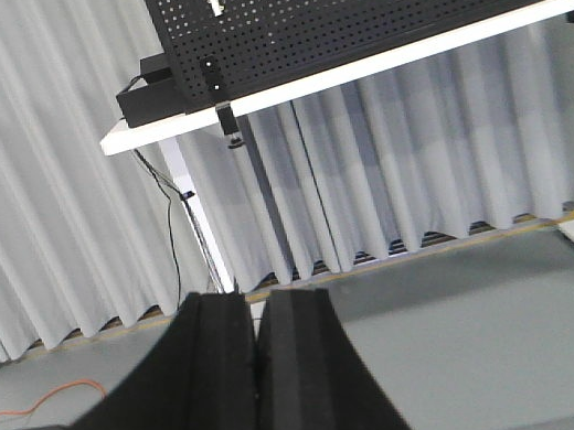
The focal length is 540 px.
> The spot at pixel (300, 227) — depth (meters)?
About 1.91 meters.
> What is the distance between the camera and the spot at pixel (97, 281) (meters)?
About 2.00 meters.
> Estimate depth: the spot at pixel (423, 32). [meters]
About 1.01 meters.
